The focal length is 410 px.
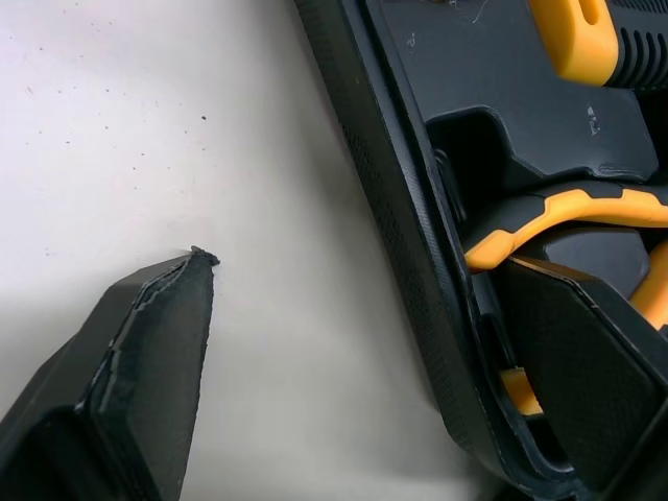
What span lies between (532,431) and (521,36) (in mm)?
98

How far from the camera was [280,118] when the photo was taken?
10.7cm

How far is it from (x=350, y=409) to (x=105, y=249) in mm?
70

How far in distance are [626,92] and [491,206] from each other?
2.39 inches

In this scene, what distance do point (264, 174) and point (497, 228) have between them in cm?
5.7

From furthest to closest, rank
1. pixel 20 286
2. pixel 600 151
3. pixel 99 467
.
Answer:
pixel 600 151, pixel 20 286, pixel 99 467

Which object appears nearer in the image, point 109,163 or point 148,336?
point 148,336

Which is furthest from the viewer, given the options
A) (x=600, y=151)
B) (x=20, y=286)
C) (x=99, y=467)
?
(x=600, y=151)

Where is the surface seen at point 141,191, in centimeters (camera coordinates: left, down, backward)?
(4.5, -1.3, -9.6)

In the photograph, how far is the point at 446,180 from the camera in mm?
102

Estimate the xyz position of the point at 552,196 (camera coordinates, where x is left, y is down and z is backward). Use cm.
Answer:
(-5.2, -1.2, -9.7)

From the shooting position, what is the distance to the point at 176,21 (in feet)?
0.34

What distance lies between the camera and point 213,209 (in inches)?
3.95

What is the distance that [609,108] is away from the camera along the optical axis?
0.11m

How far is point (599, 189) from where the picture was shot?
0.10 m

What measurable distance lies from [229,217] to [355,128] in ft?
0.12

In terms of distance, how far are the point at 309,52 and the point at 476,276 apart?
2.88 inches

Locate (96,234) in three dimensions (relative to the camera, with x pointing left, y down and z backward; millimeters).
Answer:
(53, -3, -92)

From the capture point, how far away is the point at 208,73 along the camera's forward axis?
0.10 metres

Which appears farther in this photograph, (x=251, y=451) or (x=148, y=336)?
(x=251, y=451)

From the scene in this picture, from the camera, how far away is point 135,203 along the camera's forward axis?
0.10m

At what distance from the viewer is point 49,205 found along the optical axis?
0.294 feet
